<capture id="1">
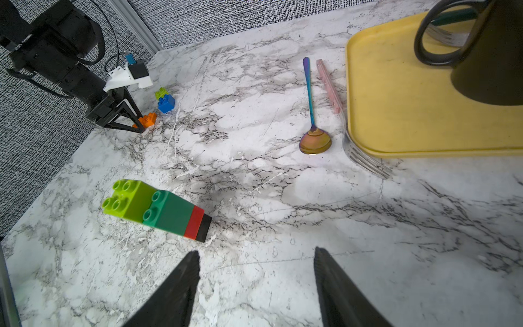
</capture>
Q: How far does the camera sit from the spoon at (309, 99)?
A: 28.5 cm
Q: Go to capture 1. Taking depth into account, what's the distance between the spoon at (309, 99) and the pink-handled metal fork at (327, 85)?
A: 3.2 cm
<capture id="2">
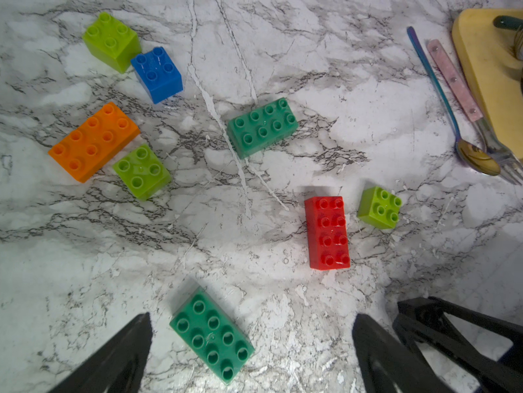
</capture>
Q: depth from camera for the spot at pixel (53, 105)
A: 17.6 cm
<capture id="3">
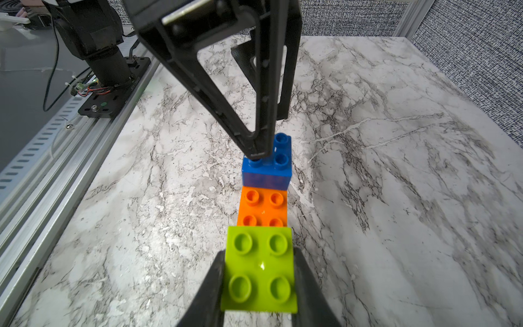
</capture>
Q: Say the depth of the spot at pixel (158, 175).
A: 28.1 cm
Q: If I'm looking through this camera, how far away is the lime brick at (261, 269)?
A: 8.1 cm
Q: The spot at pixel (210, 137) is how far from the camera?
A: 32.7 cm
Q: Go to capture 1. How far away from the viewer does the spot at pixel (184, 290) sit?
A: 7.8 cm
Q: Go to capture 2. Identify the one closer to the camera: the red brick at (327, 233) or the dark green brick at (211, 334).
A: the dark green brick
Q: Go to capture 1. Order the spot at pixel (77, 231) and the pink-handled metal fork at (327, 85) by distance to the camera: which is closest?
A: the pink-handled metal fork at (327, 85)
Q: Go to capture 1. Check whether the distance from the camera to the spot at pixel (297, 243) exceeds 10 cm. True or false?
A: true
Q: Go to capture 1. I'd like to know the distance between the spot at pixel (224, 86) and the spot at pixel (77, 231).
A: 40.9 cm
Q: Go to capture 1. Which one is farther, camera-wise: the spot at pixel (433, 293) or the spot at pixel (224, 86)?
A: the spot at pixel (224, 86)
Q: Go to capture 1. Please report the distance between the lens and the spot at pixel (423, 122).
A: 20.5 cm
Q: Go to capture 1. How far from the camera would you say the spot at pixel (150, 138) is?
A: 42.9 cm
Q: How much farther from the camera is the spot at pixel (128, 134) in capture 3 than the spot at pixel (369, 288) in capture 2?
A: 9.8 cm
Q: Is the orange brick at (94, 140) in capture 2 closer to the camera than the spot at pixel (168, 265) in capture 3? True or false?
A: true
